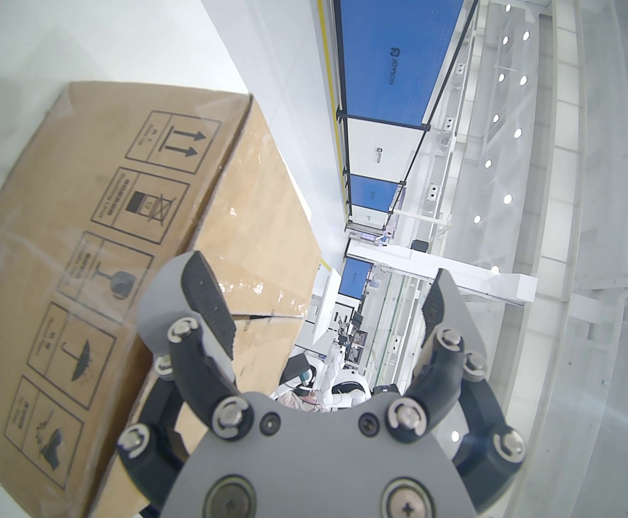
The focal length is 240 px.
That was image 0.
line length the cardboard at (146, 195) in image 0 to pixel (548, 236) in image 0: 5.60 meters
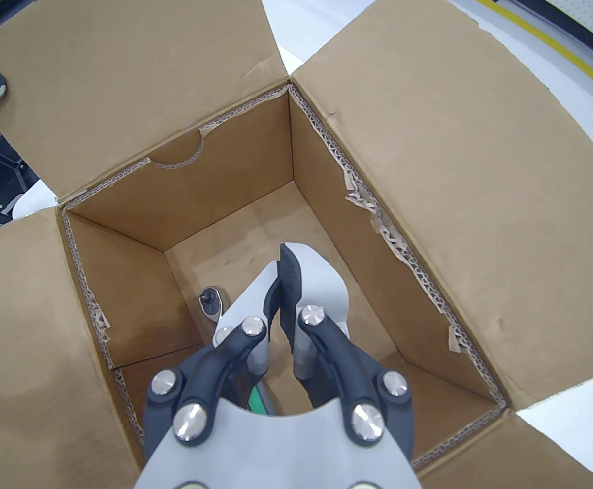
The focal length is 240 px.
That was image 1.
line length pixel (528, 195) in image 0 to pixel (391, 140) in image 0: 3.30 meters
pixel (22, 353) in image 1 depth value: 0.15 meters
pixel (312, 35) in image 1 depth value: 1.37 meters
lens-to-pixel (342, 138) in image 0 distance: 3.35 meters
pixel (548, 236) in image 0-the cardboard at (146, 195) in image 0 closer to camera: The cardboard at (146, 195) in image 0
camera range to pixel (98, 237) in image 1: 0.22 meters
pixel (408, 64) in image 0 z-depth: 2.07 meters
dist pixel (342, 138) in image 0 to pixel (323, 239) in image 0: 1.76 meters
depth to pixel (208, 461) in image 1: 0.05 meters
